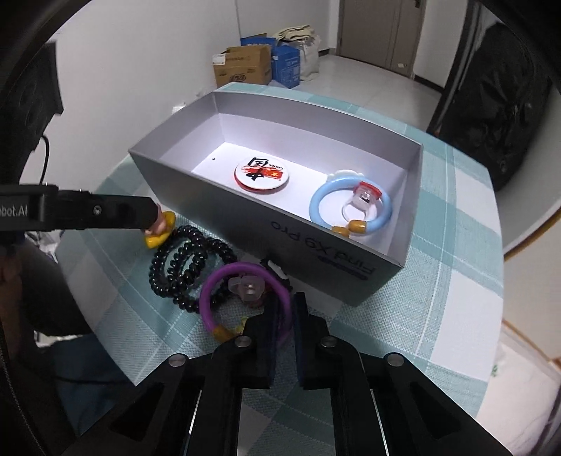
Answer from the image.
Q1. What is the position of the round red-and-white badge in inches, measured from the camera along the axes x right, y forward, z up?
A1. (-0.7, 6.3, 2.2)

